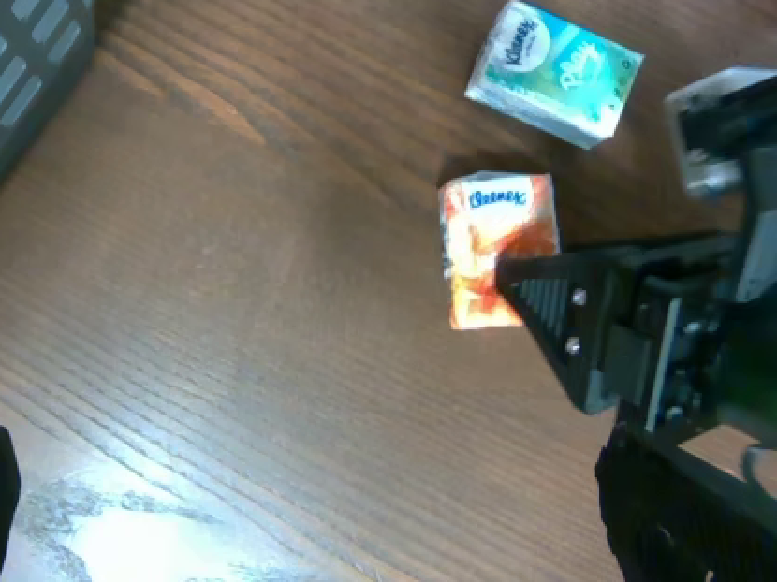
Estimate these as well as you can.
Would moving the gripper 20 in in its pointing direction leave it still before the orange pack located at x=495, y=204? no
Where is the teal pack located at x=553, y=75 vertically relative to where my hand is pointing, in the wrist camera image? up 0.6 in
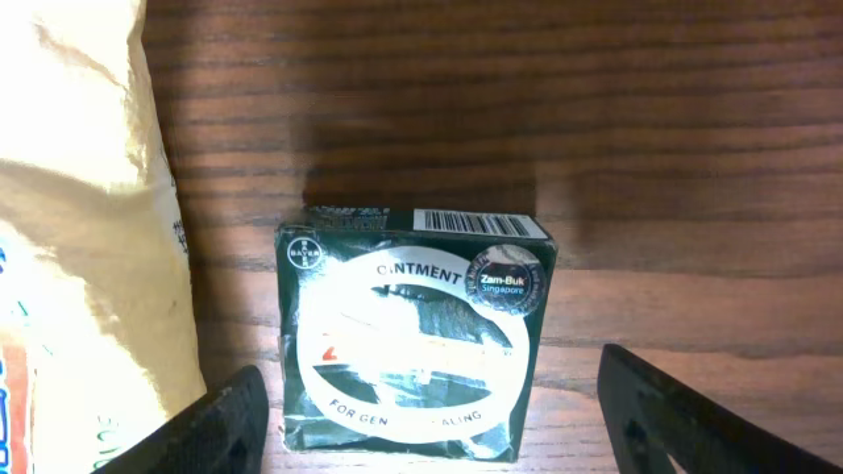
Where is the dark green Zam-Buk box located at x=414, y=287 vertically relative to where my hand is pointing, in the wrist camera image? up 1.0 in
